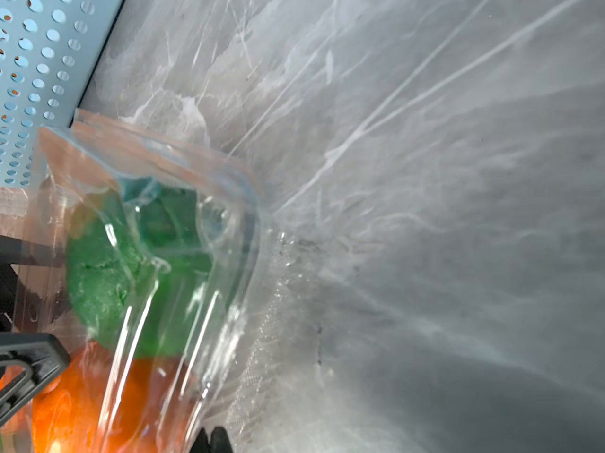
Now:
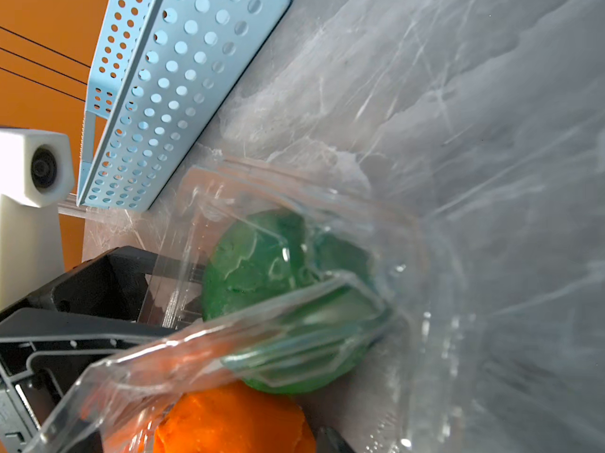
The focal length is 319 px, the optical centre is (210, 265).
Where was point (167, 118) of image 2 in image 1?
[39, 83]
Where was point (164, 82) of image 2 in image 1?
[26, 44]
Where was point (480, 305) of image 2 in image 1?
[274, 204]
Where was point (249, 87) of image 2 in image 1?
[115, 47]
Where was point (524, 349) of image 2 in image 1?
[298, 230]
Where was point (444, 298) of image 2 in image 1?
[254, 205]
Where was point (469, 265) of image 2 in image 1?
[267, 174]
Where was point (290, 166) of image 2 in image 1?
[151, 118]
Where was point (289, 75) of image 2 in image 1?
[144, 32]
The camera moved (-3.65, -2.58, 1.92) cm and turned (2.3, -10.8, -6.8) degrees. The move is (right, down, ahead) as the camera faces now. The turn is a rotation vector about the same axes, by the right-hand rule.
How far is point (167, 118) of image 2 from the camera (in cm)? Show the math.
Match in image 1: (39, 83)
Lens distortion: small, but non-square pixels can throw off triangulation
Estimated depth ≈ 27.5 cm
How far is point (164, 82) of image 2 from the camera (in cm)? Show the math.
Match in image 1: (26, 44)
Lens distortion: small, but non-square pixels can throw off triangulation
Estimated depth ≈ 24.6 cm
